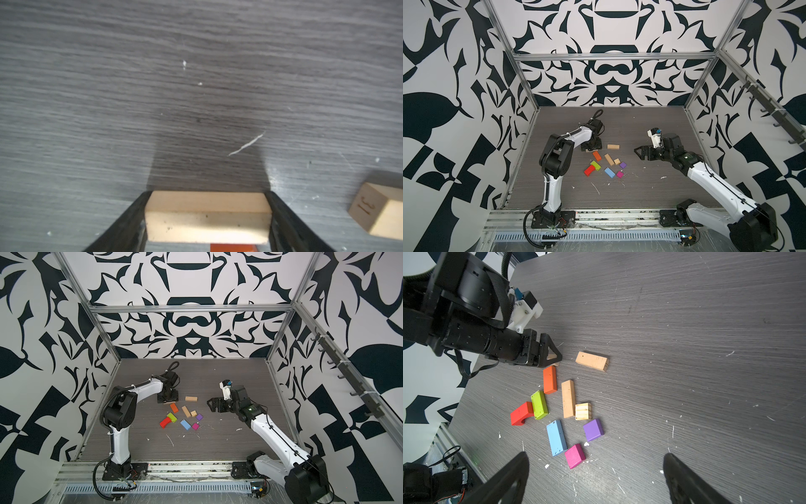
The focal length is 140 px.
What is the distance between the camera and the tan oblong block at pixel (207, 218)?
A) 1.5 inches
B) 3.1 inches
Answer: B)
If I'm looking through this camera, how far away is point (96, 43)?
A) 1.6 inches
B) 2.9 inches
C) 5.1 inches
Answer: B)
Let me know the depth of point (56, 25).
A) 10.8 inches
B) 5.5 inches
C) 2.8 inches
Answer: C)
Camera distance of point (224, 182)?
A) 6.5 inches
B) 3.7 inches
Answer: B)
